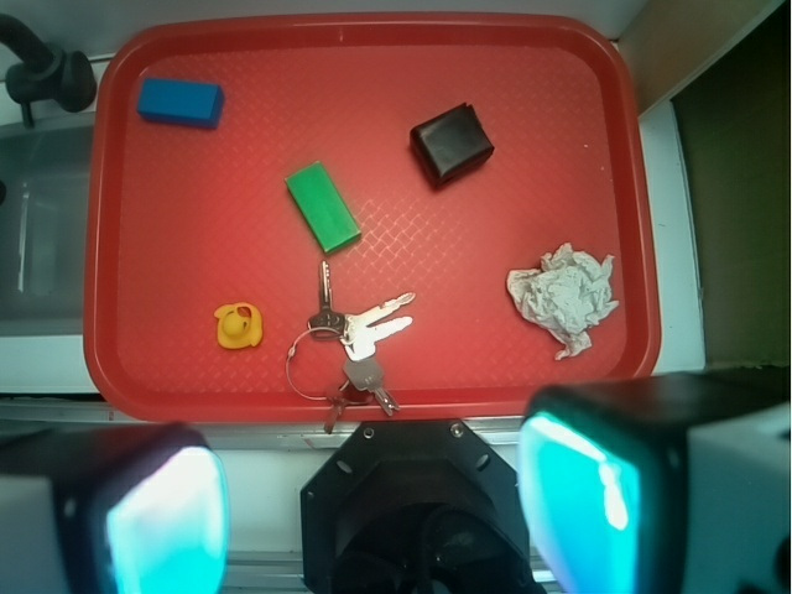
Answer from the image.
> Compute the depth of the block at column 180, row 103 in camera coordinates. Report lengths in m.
The depth is 0.299 m.
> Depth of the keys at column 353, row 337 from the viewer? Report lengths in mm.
I'd say 290 mm.
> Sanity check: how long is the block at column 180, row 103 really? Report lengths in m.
I'd guess 0.066 m.
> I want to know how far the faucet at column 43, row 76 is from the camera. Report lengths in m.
The camera is 0.276 m from the faucet at column 43, row 76.
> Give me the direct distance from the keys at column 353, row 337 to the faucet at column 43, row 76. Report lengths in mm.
Straight line: 305 mm.
